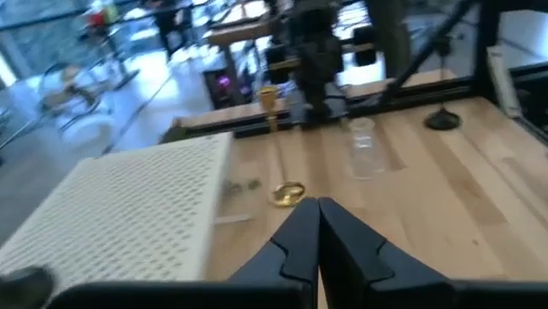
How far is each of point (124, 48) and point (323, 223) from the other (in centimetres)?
454.5

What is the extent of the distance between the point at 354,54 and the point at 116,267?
46.6 centimetres

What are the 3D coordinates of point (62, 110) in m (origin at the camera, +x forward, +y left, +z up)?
(3.826, 2.340, 0.485)

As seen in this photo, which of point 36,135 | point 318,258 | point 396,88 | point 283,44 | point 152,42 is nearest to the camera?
point 318,258

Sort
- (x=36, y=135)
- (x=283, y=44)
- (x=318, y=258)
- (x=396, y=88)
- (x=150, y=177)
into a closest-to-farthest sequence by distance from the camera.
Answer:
(x=318, y=258), (x=150, y=177), (x=283, y=44), (x=396, y=88), (x=36, y=135)

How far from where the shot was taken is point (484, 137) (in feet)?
1.99

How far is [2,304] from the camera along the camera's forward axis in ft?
0.91

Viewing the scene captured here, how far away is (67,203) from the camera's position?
42.4 cm

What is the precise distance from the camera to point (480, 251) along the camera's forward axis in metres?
0.41

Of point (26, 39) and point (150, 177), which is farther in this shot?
point (26, 39)

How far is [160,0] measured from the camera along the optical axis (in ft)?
12.40

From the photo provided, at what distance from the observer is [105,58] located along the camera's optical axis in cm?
412.6

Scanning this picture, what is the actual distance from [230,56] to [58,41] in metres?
3.12

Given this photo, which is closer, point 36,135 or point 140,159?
point 140,159

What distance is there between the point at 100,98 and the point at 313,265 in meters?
4.39

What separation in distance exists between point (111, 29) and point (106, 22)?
92 millimetres

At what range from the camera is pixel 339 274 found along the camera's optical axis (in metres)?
0.08

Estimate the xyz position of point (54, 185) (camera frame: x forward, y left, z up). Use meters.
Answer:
(2.459, 1.558, -0.225)

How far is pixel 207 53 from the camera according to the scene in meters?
3.97

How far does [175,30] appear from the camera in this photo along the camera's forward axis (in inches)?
153.56

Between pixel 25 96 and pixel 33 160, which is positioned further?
pixel 25 96

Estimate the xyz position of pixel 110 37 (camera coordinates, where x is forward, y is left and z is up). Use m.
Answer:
(4.029, 1.910, 1.370)

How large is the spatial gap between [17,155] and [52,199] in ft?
11.08
